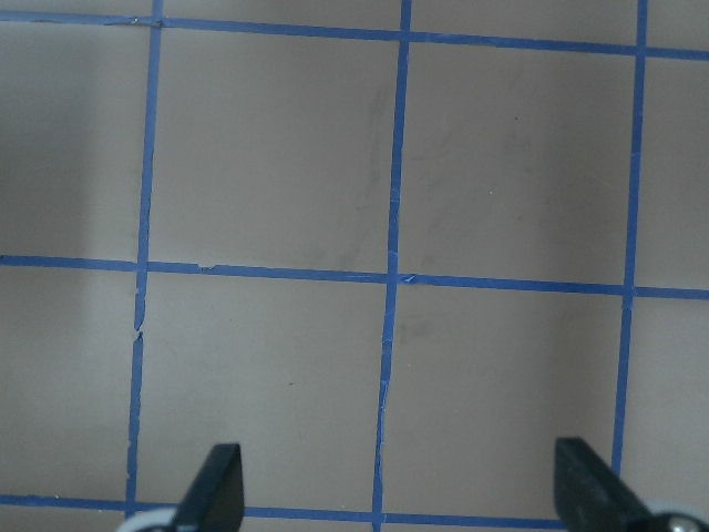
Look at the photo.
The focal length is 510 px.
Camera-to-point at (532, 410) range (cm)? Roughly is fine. 51 centimetres
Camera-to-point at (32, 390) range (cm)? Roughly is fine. 50 centimetres
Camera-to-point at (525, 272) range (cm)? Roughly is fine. 51 centimetres
